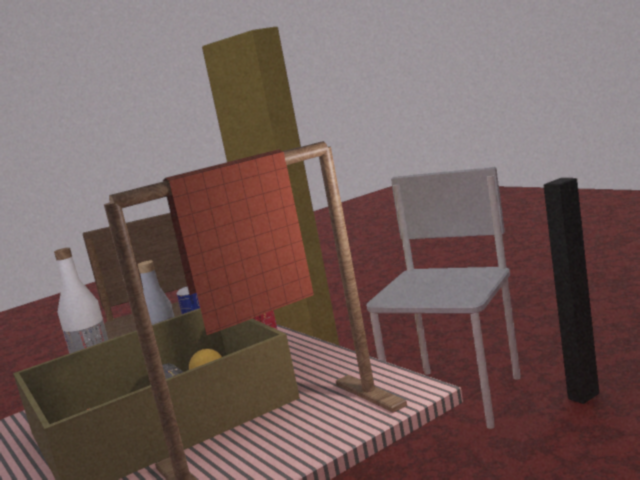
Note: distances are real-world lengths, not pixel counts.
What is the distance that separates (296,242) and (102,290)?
2.104 m

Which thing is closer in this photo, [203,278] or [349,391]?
[203,278]

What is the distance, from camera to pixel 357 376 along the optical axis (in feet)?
4.159

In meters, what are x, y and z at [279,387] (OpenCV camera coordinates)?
(-0.069, 0.250, 1.201)

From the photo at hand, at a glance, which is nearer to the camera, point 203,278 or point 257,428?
point 203,278

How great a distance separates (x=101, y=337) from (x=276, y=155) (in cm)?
57.8

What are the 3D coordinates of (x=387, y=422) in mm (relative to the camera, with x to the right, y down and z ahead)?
(104, 280, 1088)

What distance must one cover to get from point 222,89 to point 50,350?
240.0 centimetres

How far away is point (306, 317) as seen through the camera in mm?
2601

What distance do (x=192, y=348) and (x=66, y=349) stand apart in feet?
10.157

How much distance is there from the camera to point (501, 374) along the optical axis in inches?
112.76

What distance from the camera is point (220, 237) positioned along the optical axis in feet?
3.262

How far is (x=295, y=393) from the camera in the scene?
3.998ft

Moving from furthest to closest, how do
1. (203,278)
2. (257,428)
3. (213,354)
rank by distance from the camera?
(213,354) > (257,428) > (203,278)

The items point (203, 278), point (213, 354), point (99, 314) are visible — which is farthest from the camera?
point (99, 314)

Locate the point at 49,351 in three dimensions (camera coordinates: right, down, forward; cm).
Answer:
(-162.1, 66.8, 424.7)

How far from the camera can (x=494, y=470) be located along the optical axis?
2238 mm

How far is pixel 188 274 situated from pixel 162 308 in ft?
1.440

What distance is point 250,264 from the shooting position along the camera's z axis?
1023 millimetres

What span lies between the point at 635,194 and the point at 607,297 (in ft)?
7.050

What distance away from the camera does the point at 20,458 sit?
120.2 cm

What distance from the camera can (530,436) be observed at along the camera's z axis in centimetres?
238.7
